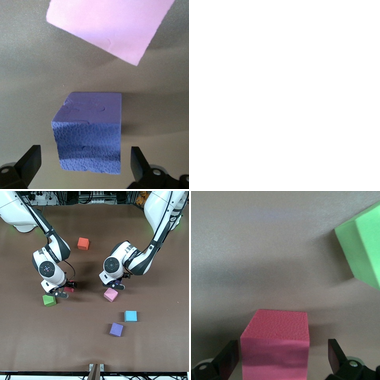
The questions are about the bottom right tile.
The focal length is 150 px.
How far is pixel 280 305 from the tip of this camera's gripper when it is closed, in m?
0.041

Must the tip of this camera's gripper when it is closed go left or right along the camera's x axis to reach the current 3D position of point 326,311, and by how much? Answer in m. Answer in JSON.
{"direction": "right", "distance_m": 0.050}

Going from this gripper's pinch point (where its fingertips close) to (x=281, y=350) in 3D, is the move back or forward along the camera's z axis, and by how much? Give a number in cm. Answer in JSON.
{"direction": "back", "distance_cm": 3.6}

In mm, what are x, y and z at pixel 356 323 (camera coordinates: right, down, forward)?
(86, 46, 180)

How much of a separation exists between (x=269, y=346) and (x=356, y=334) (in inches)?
4.59

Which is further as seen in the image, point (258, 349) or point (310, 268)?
point (310, 268)

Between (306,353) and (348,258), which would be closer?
(306,353)

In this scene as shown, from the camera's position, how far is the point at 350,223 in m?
0.111

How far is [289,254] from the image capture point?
0.166m

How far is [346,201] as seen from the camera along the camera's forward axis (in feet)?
0.486

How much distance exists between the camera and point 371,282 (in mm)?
124

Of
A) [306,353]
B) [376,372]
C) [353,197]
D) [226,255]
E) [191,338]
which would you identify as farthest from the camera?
[191,338]

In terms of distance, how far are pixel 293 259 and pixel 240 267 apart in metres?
0.060

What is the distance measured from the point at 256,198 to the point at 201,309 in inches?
5.63

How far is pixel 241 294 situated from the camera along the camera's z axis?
0.598 feet

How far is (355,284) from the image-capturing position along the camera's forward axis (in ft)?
0.552

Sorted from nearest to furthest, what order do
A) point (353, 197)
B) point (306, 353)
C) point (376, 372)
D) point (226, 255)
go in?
point (376, 372)
point (306, 353)
point (353, 197)
point (226, 255)

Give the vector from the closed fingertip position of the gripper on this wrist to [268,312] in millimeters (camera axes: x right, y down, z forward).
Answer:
(-17, -29, 10)

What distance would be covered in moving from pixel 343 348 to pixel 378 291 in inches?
3.28

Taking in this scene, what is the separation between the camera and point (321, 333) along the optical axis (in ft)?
0.614

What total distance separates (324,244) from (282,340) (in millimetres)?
105

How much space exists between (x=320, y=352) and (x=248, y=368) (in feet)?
0.324

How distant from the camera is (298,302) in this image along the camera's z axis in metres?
0.179

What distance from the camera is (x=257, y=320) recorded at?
0.514 feet

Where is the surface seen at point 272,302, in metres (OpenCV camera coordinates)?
(-0.015, 0.020, 0.182)

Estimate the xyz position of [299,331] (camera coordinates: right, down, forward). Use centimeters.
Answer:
(1.2, 4.2, 13.8)

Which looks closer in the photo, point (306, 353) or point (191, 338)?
point (306, 353)
